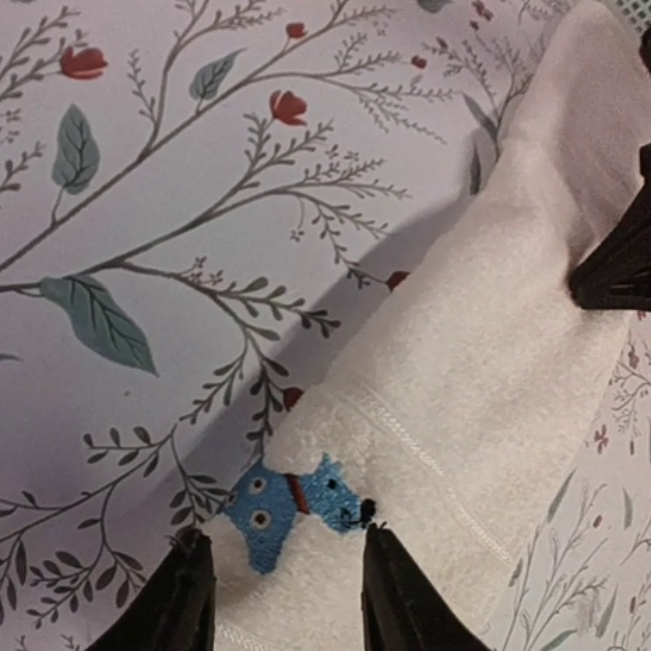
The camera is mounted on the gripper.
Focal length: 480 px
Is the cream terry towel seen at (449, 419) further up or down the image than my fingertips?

In the image, the cream terry towel seen at (449, 419) appears further up.

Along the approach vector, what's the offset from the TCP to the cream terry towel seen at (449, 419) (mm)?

Close to 55 mm.

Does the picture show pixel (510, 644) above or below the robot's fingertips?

Pixel (510, 644) appears below the robot's fingertips in the picture.

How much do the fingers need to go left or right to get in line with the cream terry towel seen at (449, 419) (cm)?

It comes to 5.2 cm to the right.

